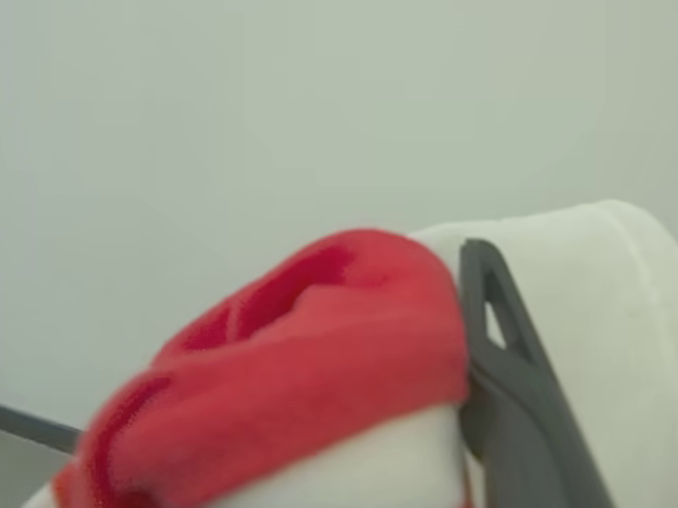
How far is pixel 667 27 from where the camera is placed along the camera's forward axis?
0.417 m

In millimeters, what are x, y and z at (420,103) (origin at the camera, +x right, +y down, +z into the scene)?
(65, -117, 523)

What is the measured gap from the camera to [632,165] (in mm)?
463

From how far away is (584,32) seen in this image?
443 millimetres

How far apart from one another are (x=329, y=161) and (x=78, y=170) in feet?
0.993

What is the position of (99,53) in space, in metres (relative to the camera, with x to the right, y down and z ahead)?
(-0.221, -0.188, 0.658)

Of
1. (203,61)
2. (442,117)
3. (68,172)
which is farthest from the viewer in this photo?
(68,172)

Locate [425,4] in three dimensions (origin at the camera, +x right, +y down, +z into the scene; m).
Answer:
(0.064, -0.181, 0.488)

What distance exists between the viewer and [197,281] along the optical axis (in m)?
0.725

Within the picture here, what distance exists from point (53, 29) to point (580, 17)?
1.611 ft

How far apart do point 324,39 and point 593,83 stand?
21.2cm

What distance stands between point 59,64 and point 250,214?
242mm

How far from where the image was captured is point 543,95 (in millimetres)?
475

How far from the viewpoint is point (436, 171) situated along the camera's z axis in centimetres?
54.2

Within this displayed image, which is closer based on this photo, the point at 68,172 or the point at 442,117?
the point at 442,117

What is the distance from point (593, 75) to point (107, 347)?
2.087 feet

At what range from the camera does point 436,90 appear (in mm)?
513

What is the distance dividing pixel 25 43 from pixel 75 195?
0.520ft

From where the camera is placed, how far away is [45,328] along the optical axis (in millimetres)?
882

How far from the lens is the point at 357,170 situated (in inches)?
22.71

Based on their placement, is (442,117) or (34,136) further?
(34,136)

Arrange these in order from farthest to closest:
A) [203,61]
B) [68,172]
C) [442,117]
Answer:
1. [68,172]
2. [203,61]
3. [442,117]
